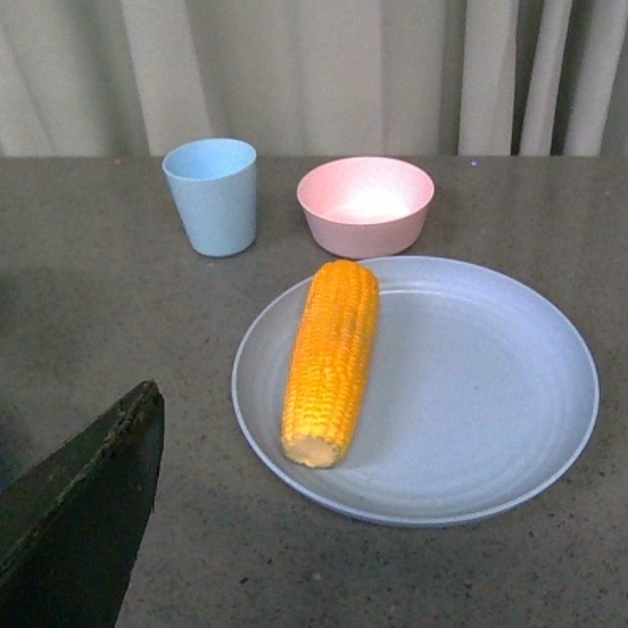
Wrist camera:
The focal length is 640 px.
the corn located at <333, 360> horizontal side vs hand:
Left.
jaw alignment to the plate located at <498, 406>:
Right: 0.07 metres and down: 0.21 metres.
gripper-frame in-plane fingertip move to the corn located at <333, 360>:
Left: 0.03 metres and down: 0.17 metres.
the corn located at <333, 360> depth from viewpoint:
0.38 metres.
